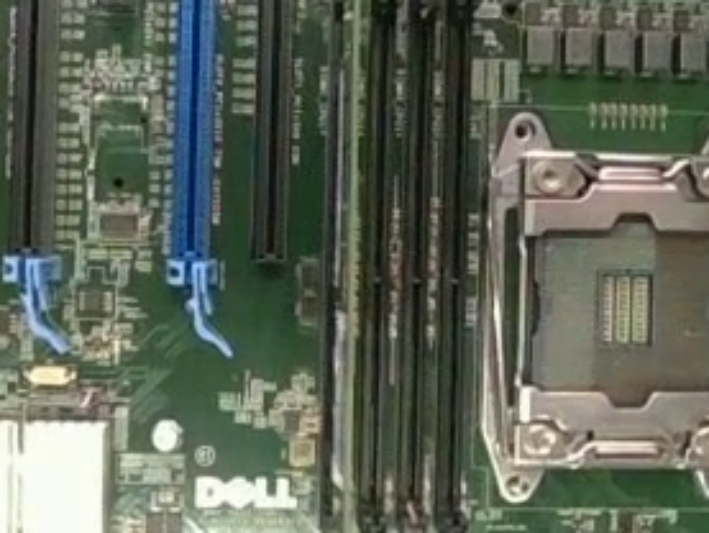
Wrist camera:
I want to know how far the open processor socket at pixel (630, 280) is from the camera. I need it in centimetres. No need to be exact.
28 centimeters
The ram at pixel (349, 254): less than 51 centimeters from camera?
Yes
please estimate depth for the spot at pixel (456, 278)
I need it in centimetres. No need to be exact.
27 centimeters
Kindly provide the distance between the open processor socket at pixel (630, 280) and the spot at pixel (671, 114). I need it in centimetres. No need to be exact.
5 centimeters
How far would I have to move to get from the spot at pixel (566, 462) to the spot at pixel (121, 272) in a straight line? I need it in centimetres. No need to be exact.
13 centimeters
